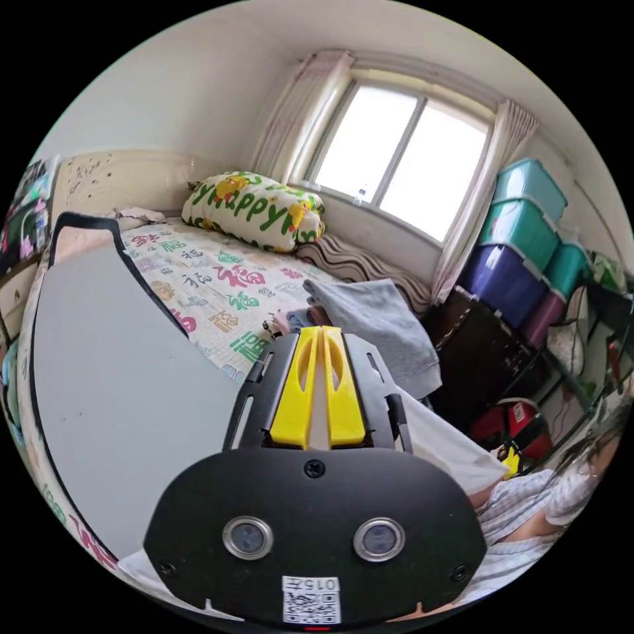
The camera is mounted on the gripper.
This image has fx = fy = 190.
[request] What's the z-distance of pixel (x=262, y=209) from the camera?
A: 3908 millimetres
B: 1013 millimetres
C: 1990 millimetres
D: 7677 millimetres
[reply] B
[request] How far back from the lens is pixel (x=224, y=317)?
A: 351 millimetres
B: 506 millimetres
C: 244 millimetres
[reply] B
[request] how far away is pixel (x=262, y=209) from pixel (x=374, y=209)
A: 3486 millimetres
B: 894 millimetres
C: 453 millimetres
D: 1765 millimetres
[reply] B
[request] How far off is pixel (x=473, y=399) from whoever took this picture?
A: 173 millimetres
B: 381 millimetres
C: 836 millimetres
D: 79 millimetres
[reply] C
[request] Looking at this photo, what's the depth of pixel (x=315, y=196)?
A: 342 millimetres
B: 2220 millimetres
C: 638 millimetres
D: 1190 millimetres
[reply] D
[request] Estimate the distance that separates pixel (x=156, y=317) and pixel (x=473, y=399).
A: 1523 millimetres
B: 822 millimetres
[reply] A
